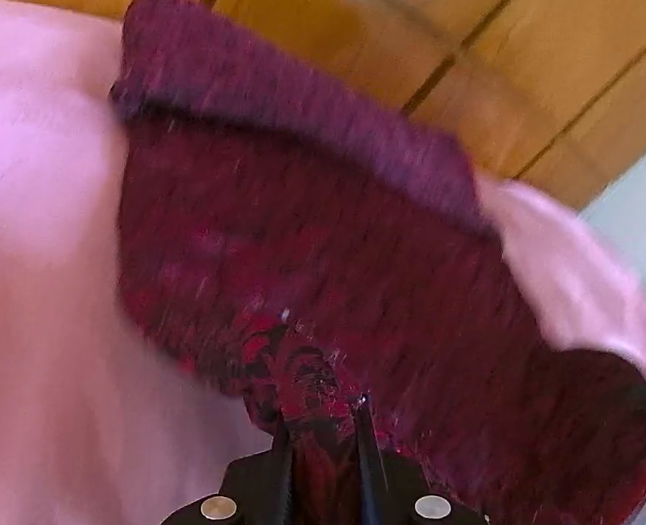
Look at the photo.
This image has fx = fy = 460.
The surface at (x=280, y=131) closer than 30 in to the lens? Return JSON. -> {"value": true}
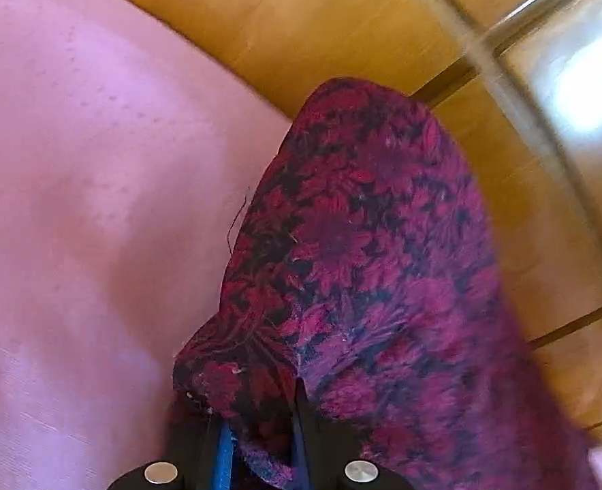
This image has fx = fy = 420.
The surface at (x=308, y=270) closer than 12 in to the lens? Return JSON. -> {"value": true}
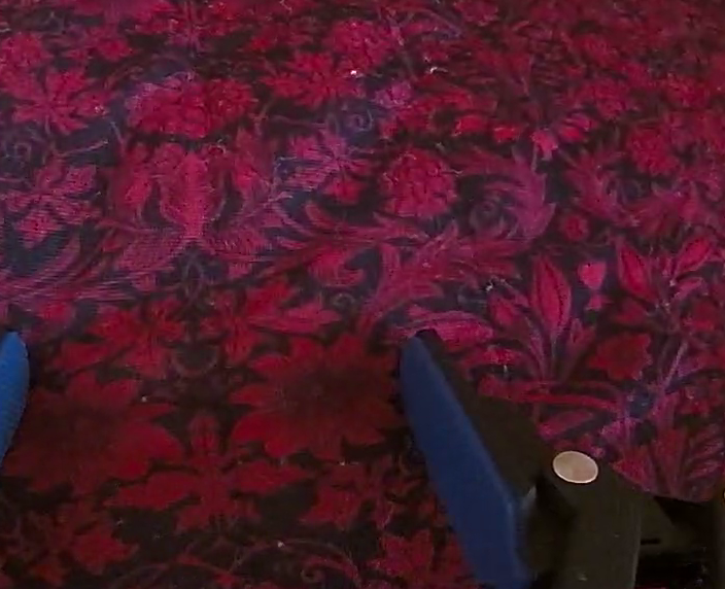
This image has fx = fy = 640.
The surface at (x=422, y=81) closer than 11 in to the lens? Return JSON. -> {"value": true}
